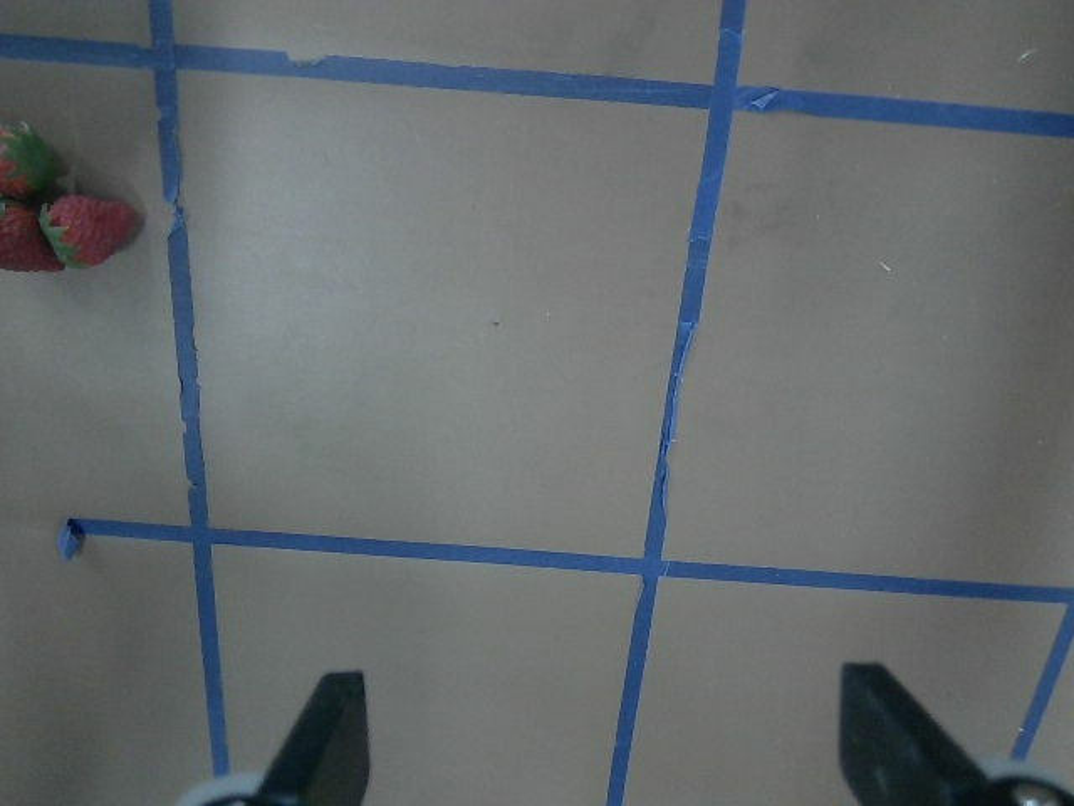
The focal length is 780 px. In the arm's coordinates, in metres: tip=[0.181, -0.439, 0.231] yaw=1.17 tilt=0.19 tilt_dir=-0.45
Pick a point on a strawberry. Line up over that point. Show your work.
Strawberry: pixel (88, 227)
Spot straight below the gripper: (572, 384)
Gap right in the picture ≈ -0.214 m
Gap up in the picture ≈ 0.083 m
Picture right, in the arm's axes = (cos(yaw), sin(yaw)) = (cos(1.17), sin(1.17)) = (0.390, 0.921)
Picture up, in the arm's axes = (-sin(yaw), cos(yaw)) = (-0.921, 0.390)
Move = gap right × picture right + gap up × picture up = -0.214 × (0.390, 0.921) + 0.083 × (-0.921, 0.390) = (-0.160, -0.165) m
Target = tip + move = (0.181, -0.439) + (-0.160, -0.165) = (0.021, -0.604) m
Distance to move = √((-0.160)² + (-0.165)²) = 0.230 m
Lined up before the move (within 0.02 m)? 0.230 ≥ 0.02, so no
